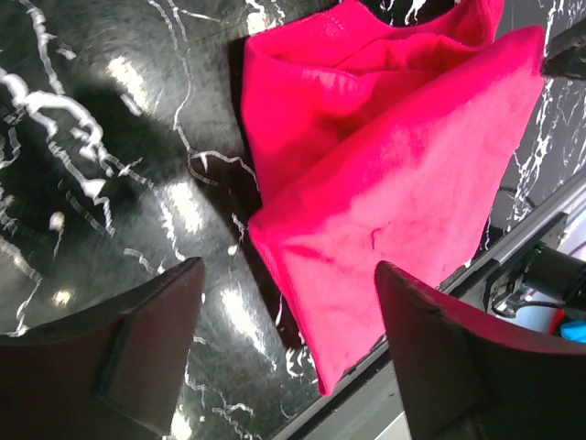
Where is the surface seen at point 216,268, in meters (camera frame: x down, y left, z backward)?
(0.026, 0.046, -0.211)

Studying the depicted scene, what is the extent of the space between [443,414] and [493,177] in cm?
25.6

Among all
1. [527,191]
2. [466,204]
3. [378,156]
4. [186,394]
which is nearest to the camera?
[378,156]

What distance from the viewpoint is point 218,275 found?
21.3cm

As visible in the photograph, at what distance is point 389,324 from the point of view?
0.136m

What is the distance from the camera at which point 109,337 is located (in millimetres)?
75

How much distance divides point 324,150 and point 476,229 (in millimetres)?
199

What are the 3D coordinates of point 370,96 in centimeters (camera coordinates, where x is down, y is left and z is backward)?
(-7.0, -4.2, -19.6)

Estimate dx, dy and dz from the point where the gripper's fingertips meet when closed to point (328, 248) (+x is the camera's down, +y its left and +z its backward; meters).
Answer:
(-0.005, -0.021, -0.058)

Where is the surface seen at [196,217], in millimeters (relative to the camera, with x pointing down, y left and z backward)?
(-3, 52, -190)

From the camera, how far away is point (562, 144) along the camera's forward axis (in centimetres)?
44.3

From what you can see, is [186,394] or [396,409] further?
[396,409]

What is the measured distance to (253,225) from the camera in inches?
6.65

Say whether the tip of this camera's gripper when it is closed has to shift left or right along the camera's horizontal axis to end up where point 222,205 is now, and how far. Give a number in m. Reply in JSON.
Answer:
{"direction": "left", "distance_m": 0.038}

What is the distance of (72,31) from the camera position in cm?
13.2

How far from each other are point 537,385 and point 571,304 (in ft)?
1.649

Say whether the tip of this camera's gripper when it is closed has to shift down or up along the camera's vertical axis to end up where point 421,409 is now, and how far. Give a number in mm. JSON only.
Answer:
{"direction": "down", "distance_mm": 34}

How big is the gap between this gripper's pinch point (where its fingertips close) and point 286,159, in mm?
69

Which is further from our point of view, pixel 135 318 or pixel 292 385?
pixel 292 385

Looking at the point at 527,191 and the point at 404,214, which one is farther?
the point at 527,191

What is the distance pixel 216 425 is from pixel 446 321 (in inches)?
9.39

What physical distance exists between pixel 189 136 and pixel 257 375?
18.7 centimetres

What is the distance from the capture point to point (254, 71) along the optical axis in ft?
0.534

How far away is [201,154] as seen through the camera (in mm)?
179

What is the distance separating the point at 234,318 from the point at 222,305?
0.053ft

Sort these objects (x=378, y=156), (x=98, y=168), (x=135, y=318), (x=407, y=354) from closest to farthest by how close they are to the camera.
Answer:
(x=135, y=318) < (x=407, y=354) < (x=98, y=168) < (x=378, y=156)

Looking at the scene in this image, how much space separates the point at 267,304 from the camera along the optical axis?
0.247 metres
